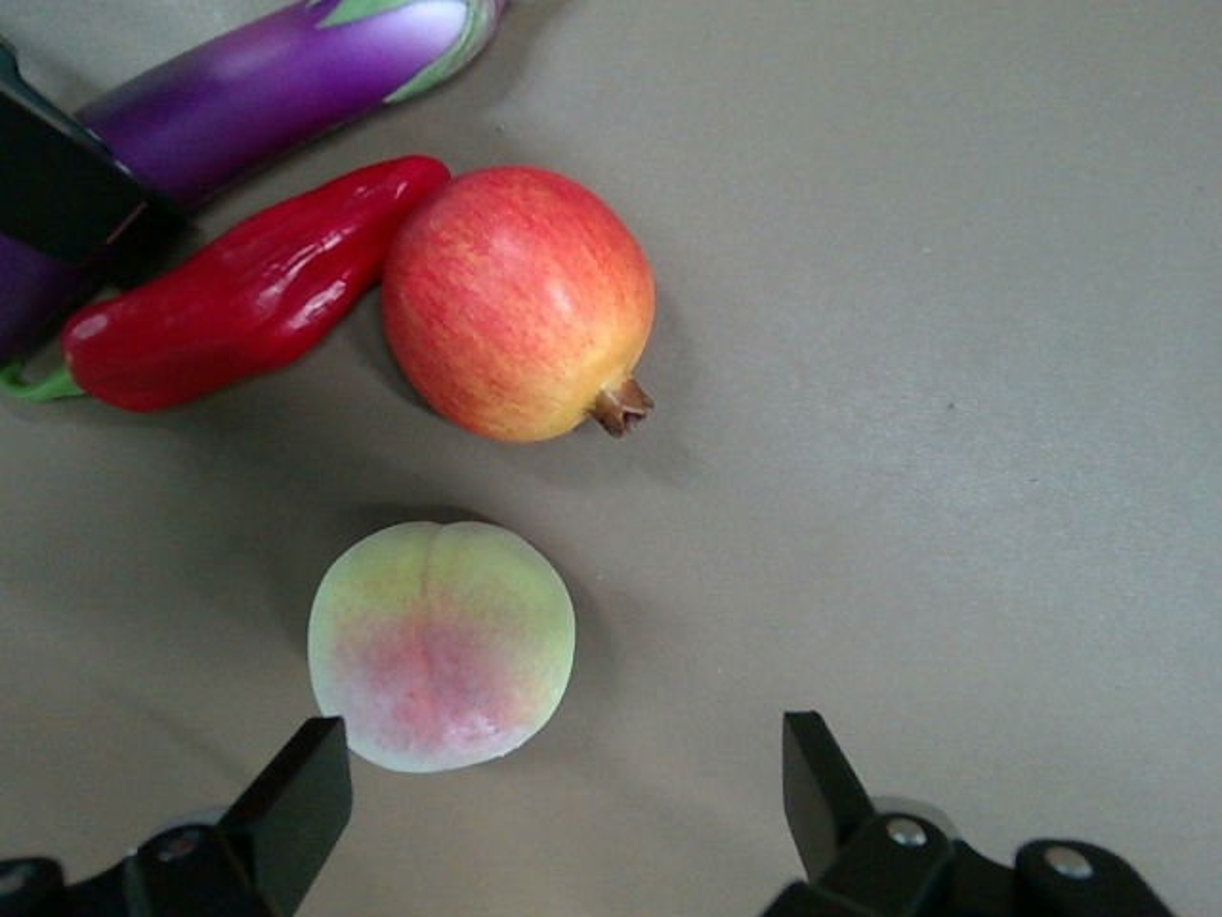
breadth of the pomegranate located at 518,304 = 7.5 cm.
the peach located at 442,648 width estimate = 7.5 cm.
line length the pomegranate located at 518,304 to the peach located at 442,648 = 9.3 cm.
